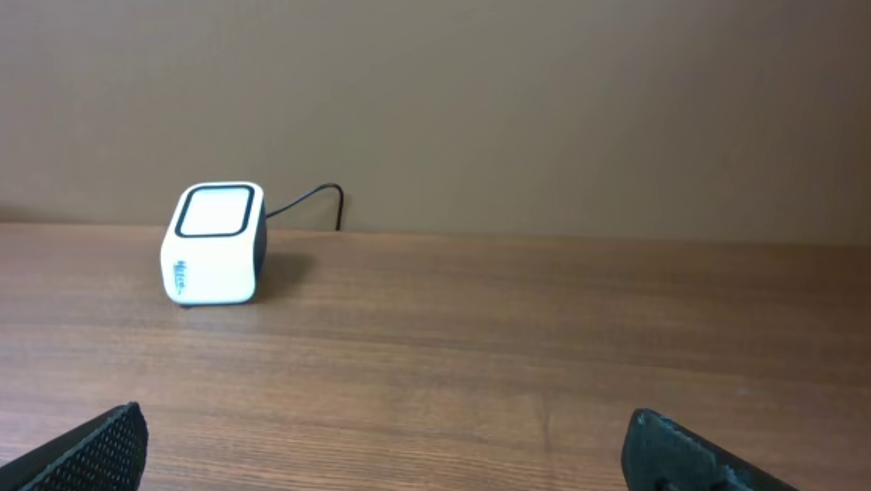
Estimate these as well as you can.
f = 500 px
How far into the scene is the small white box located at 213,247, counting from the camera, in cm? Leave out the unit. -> 47.1
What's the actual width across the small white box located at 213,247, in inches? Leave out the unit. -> 3.8
